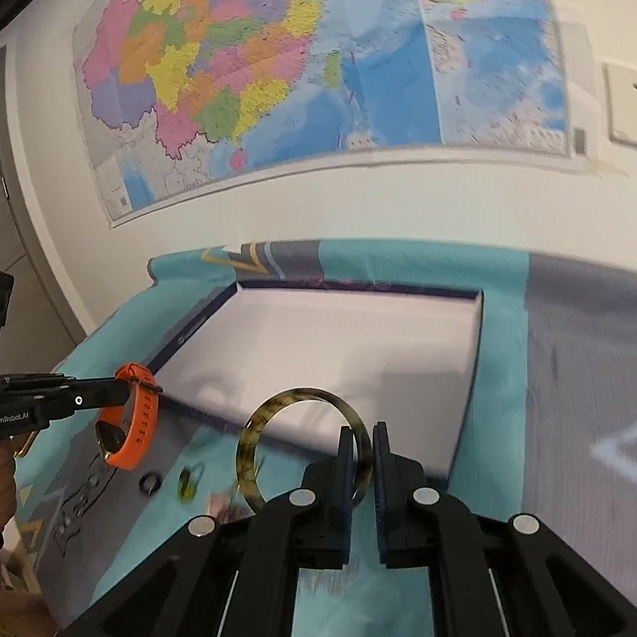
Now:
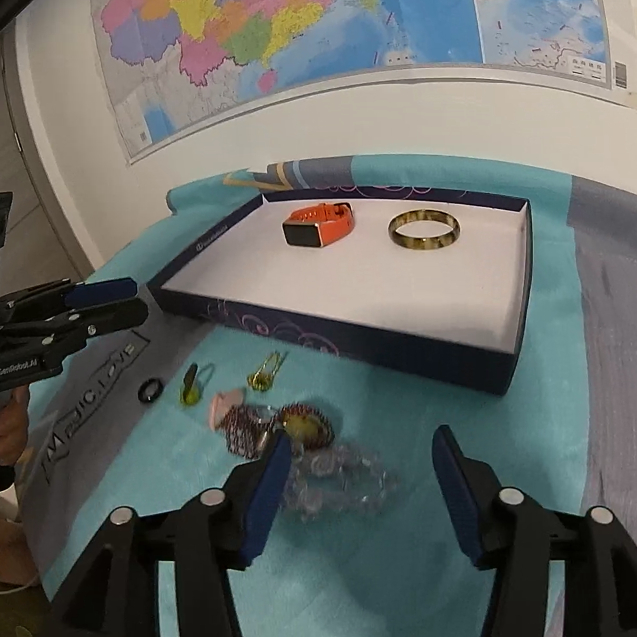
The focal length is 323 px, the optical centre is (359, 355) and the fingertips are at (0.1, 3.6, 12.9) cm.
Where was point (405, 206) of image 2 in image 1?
[367, 301]
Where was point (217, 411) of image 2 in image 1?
[211, 509]
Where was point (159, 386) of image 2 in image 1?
[157, 480]
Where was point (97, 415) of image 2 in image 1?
[102, 499]
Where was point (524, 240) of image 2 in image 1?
[475, 335]
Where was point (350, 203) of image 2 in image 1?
[316, 297]
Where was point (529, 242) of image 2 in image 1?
[478, 340]
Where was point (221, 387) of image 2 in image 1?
[212, 487]
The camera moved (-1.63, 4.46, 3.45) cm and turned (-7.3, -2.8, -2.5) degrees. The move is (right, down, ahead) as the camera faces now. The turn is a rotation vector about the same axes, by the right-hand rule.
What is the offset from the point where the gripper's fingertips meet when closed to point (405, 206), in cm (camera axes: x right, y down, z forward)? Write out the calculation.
Match in image 1: (367, 301)
Lens distortion: too large to triangulate
Depth by eye ≈ 28.1 cm
Right of the camera ≈ 4.3 cm
Down from the camera ≈ -14.2 cm
Offset = (right, down, depth) − fingertips = (4.3, -14.2, 28.1) − (0.1, 3.6, 12.9) = (4.2, -17.8, 15.2) cm
Between the fingers? no
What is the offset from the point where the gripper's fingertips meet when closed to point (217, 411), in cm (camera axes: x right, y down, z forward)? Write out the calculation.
Match in image 1: (211, 509)
Lens distortion: too large to triangulate
Depth by eye ≈ 16.2 cm
Right of the camera ≈ -7.8 cm
Down from the camera ≈ 3.0 cm
Offset = (right, down, depth) − fingertips = (-7.8, 3.0, 16.2) − (0.1, 3.6, 12.9) = (-7.9, -0.6, 3.3) cm
Between the fingers? no
